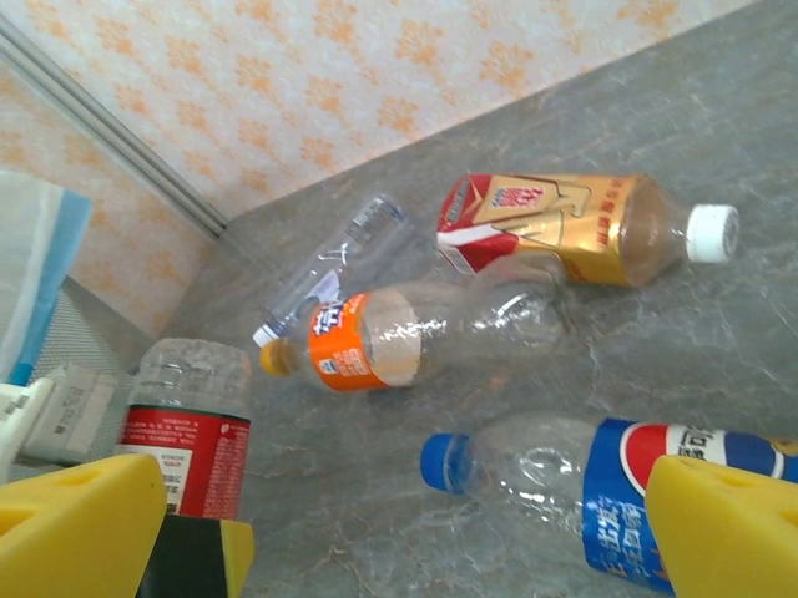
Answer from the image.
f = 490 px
(1) Does the white cap at (713,224) fail to be nearer the lens than the yellow cap at (272,354)?
Solution: no
(2) If the white cap at (713,224) were moved to exactly where the yellow cap at (272,354) is, would it look bigger in the photo?
Solution: no
(3) To crop the yellow cap at (272,354) out of this picture while leaving the white cap at (713,224) in, which edge, right or left, should the crop come from?
Solution: left
(4) Scanning the camera image from right to left, does the white cap at (713,224) show up later than the gripper?
Solution: no
(5) Which side edge, left or right, could the yellow cap at (272,354) reach only after the longer sideways trip?
Solution: right
